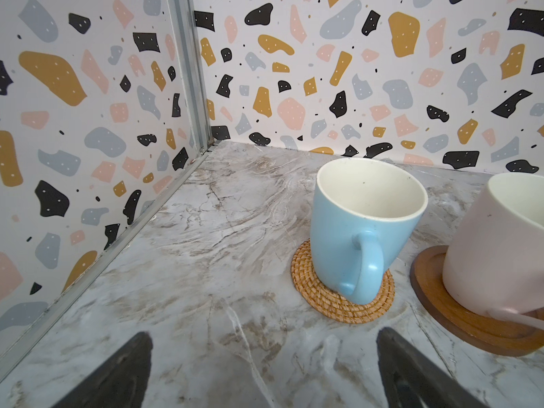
Okay so which is closer to the fingers, the tan woven coaster near (326, 301) or the blue mug near (370, 204)? Format: JSON
=> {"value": "tan woven coaster"}
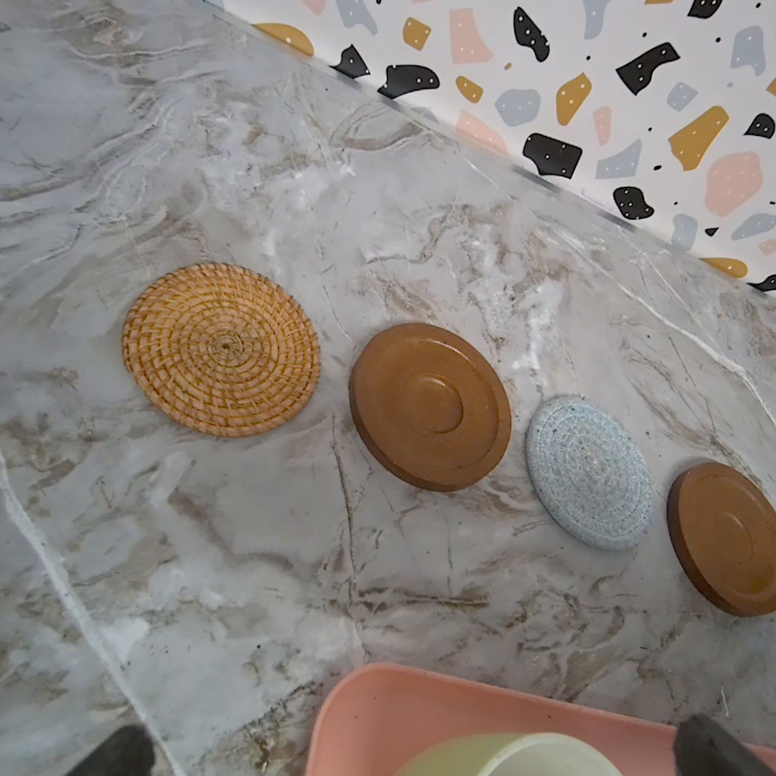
Okay so which is closer to the fingers, the cream woven round near (222, 344) or the pink tray near (396, 710)? Format: JSON
=> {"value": "pink tray"}
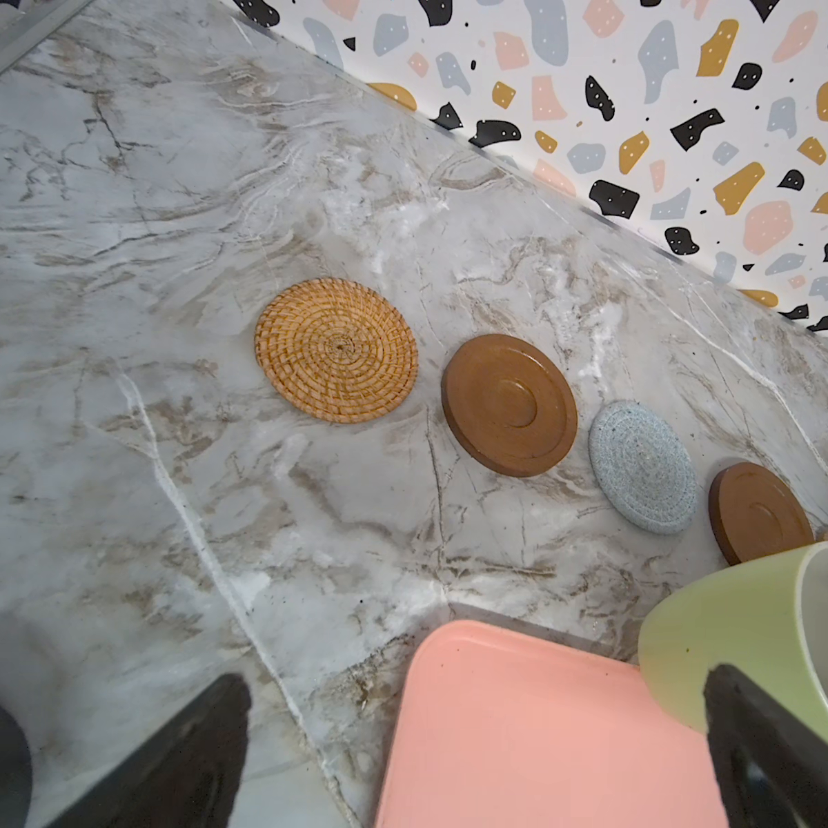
Okay so which is closer to the fingers, the light green cup near (765, 608) or the blue-grey coaster near (636, 450)? Format: JSON
=> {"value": "light green cup"}
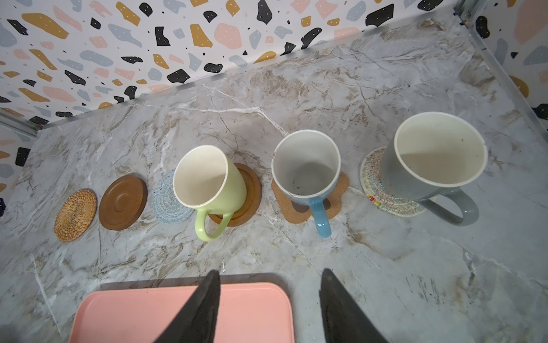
Okay so which is closer to the fingers, the blue cup near (307, 156) or the light grey mug near (434, 159)? Format: JSON
=> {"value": "blue cup"}
